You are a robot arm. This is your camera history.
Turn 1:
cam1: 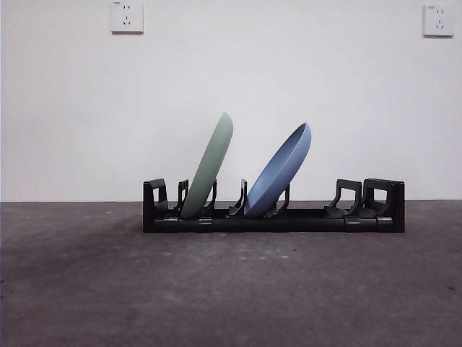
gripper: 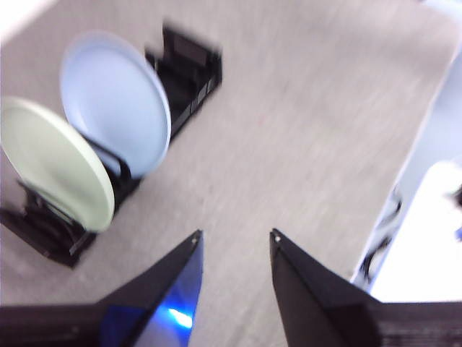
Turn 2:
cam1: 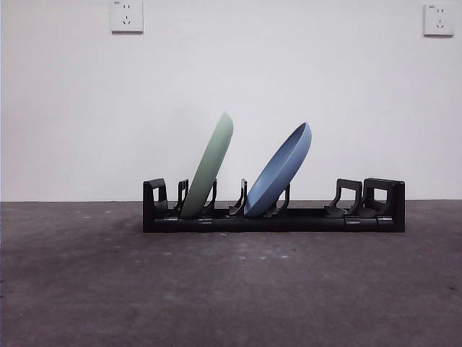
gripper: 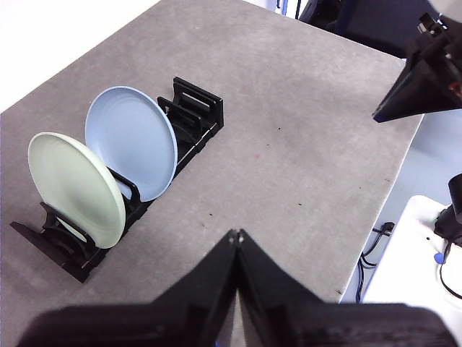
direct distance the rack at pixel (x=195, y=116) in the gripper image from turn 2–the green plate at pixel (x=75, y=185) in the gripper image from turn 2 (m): 0.24
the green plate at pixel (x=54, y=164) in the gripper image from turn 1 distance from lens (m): 0.47
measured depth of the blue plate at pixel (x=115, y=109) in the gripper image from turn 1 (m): 0.49
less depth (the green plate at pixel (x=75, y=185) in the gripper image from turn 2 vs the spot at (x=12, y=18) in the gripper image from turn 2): green plate at pixel (x=75, y=185) in the gripper image from turn 2
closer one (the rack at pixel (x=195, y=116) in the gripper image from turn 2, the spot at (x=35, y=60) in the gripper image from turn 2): rack at pixel (x=195, y=116) in the gripper image from turn 2
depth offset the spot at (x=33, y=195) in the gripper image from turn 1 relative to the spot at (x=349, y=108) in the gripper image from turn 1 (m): -0.13
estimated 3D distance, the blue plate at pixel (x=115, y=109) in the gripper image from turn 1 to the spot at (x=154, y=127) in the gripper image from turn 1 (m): 0.07
